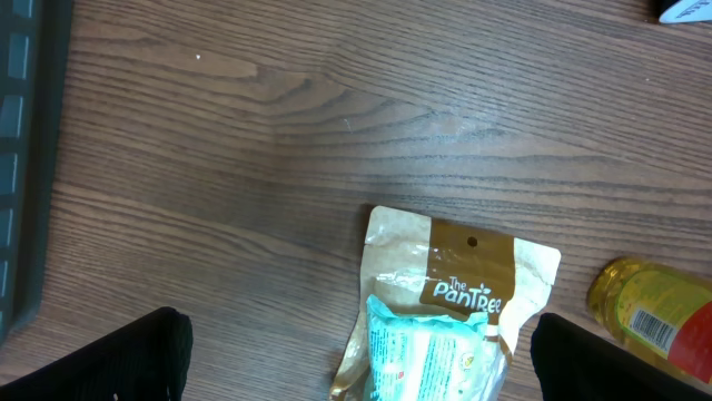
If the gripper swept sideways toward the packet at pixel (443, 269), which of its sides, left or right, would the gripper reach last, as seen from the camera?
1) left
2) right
2) right
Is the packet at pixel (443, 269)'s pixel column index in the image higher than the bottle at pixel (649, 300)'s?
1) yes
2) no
2) no
